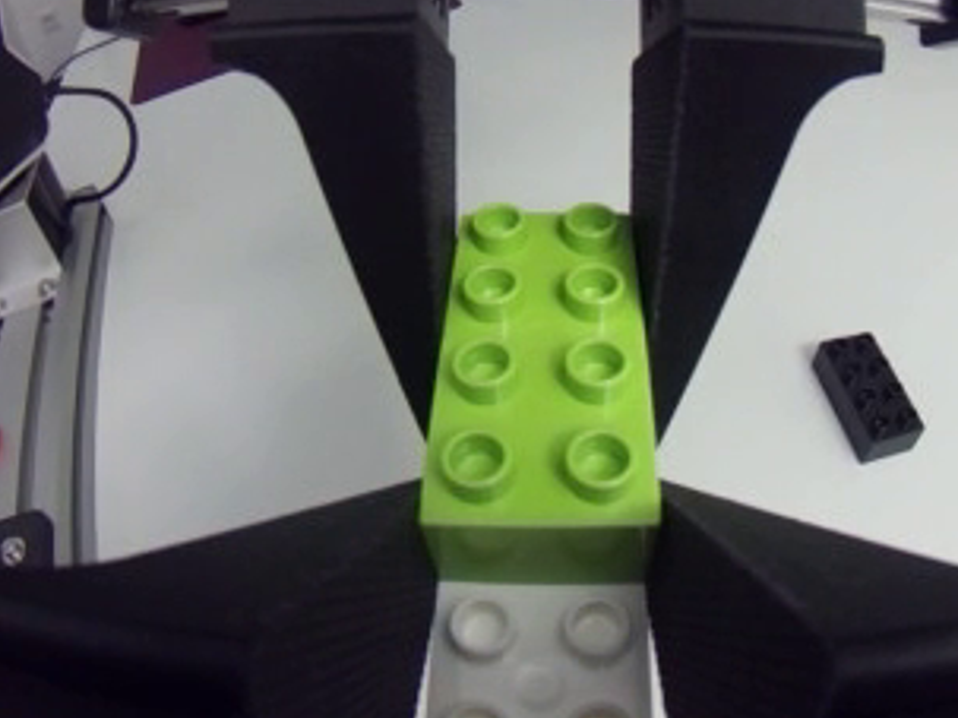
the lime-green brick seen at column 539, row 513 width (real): 3.2 centimeters
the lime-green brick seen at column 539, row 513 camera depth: 9.3 centimeters
